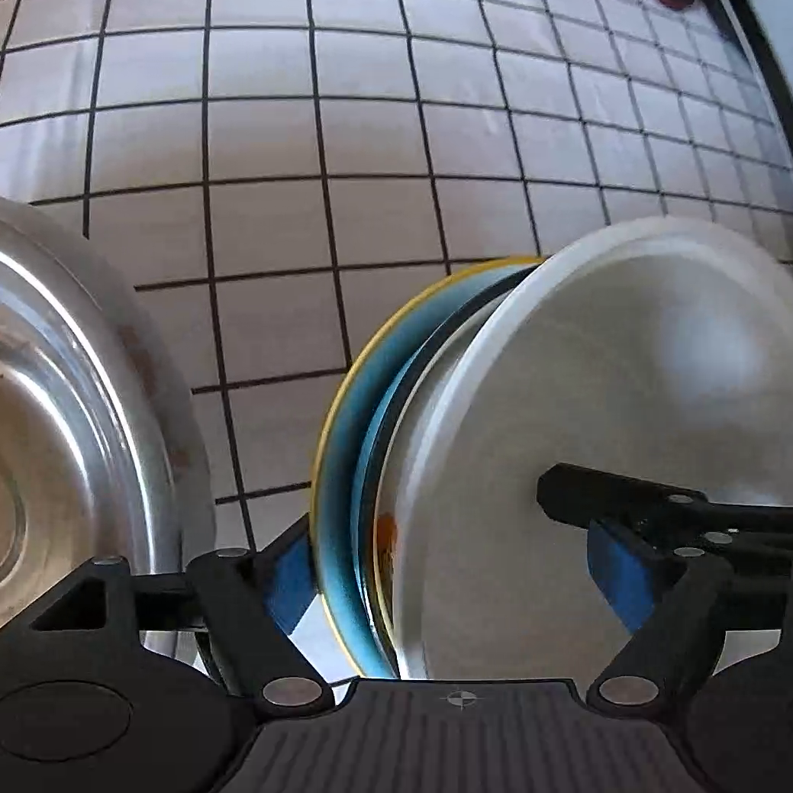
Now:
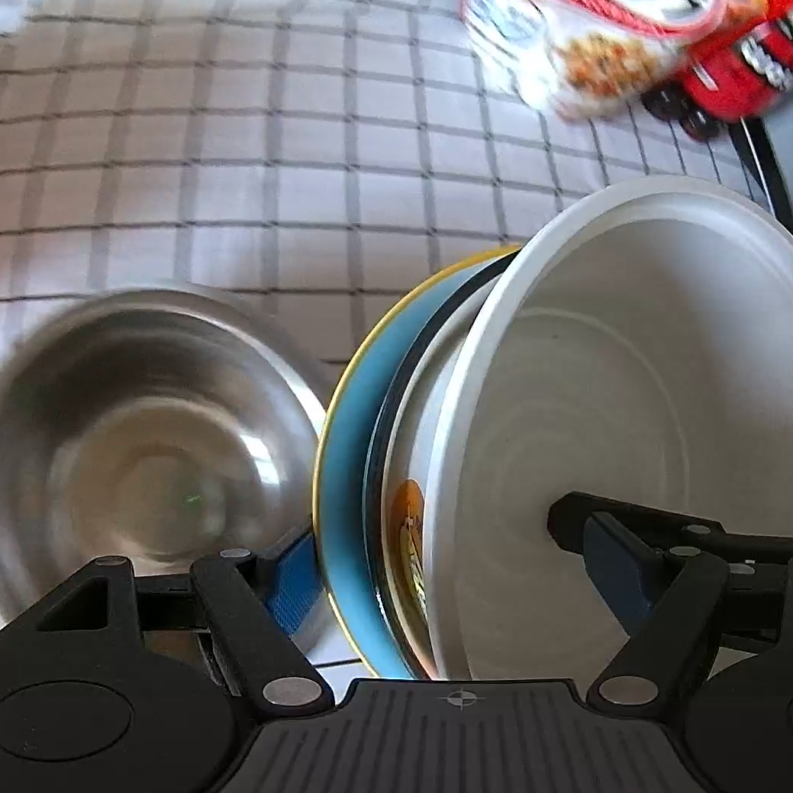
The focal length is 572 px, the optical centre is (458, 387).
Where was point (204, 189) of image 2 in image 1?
[22, 80]
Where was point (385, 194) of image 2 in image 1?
[253, 55]
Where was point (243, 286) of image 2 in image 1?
[54, 195]
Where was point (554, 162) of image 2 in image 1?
[487, 14]
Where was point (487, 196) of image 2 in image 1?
[397, 51]
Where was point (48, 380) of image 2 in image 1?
out of view
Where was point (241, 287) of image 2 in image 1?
[51, 196]
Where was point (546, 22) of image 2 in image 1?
out of view
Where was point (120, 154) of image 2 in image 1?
out of view
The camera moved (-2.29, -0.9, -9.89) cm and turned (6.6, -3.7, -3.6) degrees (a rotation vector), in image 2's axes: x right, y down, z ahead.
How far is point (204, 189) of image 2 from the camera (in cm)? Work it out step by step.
In image 1: (22, 80)
Lens distortion: too large to triangulate
Depth: about 28.5 cm
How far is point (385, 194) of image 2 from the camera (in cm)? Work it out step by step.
In image 1: (253, 55)
Lens distortion: too large to triangulate
Depth: about 32.8 cm
